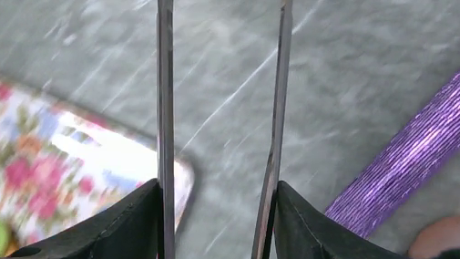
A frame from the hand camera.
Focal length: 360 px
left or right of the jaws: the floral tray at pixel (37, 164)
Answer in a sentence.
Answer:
To center on the floral tray at pixel (37, 164), the arm must translate left.
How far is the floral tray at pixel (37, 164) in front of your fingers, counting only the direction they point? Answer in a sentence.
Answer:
The approach-axis offset between the TCP and the floral tray at pixel (37, 164) is 4.5 in.
